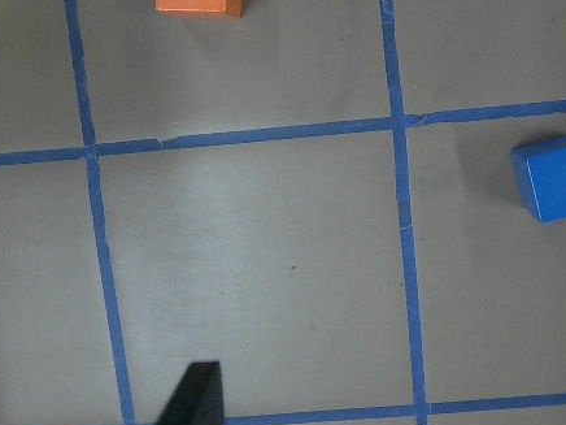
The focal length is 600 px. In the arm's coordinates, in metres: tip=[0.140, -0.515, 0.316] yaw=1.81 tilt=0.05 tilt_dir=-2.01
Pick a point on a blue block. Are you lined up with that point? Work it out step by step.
Blue block: at (557, 169)
Going straight down, the gripper lands at: (389, 201)
Gap right in the picture ≈ 0.118 m
Gap up in the picture ≈ 0.028 m
Picture right, in the arm's axes = (cos(yaw), sin(yaw)) = (cos(1.81), sin(1.81)) = (-0.237, 0.972)
Picture up, in the arm's axes = (-sin(yaw), cos(yaw)) = (-0.972, -0.237)
Move = gap right * picture right + gap up * picture up = 0.118 * (-0.237, 0.972) + 0.028 * (-0.972, -0.237) = (-0.055, 0.108) m
Target = tip + move = (0.140, -0.515) + (-0.055, 0.108) = (0.085, -0.407) m
Length of the move = sqrt((-0.055)^2 + 0.108^2) = 0.121 m
Lined up (within 0.02 m)? 0.121 >= 0.02, so no
